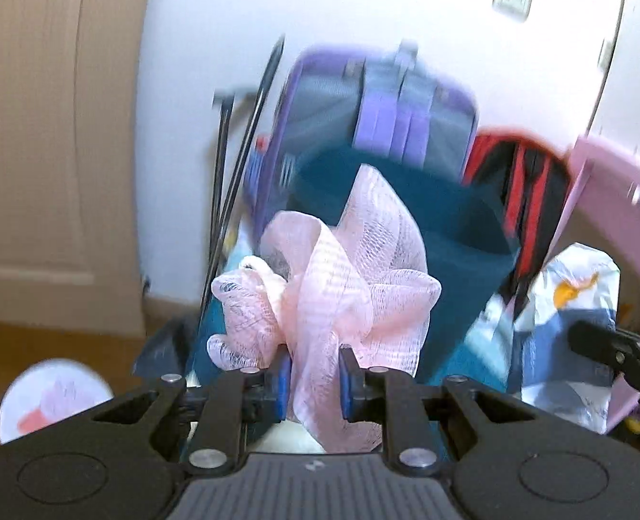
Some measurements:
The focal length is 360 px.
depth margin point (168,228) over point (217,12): 10.8 in
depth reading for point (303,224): 6.1 in
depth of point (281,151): 20.7 in
